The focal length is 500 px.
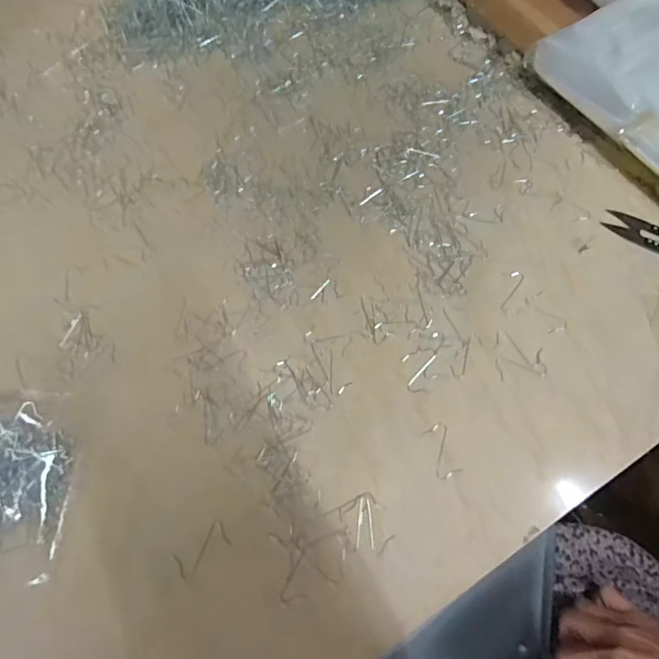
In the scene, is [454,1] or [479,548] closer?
[479,548]

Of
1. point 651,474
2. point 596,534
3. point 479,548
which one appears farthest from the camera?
point 651,474

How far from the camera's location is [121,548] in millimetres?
345

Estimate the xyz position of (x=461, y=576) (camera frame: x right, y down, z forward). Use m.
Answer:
(0.083, 0.148, 0.311)

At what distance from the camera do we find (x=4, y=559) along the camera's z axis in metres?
0.347

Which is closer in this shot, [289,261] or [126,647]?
[126,647]

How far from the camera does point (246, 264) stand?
407 mm

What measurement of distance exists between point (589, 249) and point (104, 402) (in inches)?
15.06

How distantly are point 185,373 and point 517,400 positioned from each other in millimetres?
238

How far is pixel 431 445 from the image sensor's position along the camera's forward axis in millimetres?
338

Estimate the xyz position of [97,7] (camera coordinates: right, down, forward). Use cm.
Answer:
(-25.1, -35.8, 55.1)

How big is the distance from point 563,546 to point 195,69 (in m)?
0.578

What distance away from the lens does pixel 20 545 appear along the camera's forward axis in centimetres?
34.9

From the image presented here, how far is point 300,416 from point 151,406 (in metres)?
0.106

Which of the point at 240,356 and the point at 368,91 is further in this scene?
the point at 368,91

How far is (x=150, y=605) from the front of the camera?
0.330 metres

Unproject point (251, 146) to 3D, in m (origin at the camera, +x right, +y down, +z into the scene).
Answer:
(-0.068, -0.171, 0.455)

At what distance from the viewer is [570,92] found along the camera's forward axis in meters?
0.406

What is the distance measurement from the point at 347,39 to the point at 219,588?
49.4cm

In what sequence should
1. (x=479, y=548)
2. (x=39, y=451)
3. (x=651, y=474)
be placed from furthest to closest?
(x=651, y=474)
(x=39, y=451)
(x=479, y=548)

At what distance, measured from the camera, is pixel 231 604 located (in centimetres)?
32.1

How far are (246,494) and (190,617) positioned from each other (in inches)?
2.82

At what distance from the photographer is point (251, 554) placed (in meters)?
0.330
